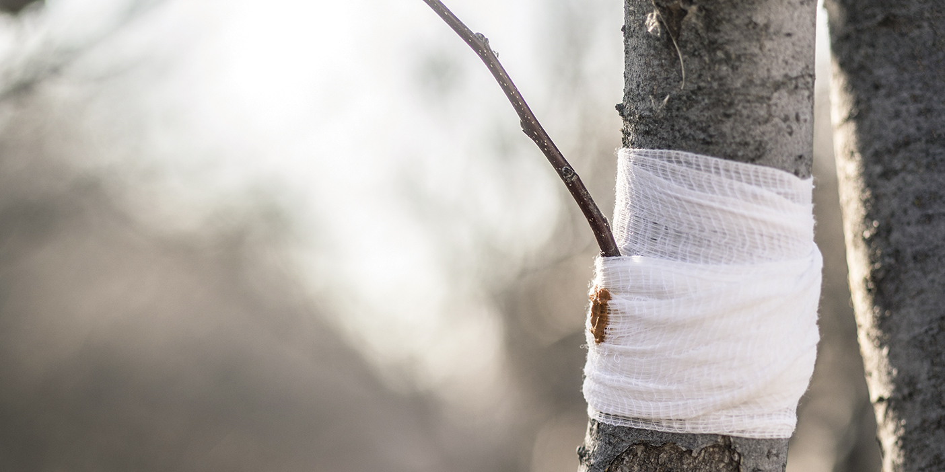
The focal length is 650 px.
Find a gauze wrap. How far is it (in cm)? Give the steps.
Position in the image: (706, 299)
Edge pixels: (692, 429), (720, 161)
Span in pixels = sqrt((720 - 692)**2 + (429 - 161)**2) = 269 px
Physical span ~ 12.5 cm
Depth = focal length * physical span / span in pixels = 650 * 12.5 / 269 = 30.2 cm
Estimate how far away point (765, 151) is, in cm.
30.0
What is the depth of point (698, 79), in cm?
30.5
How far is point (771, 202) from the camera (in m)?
0.295
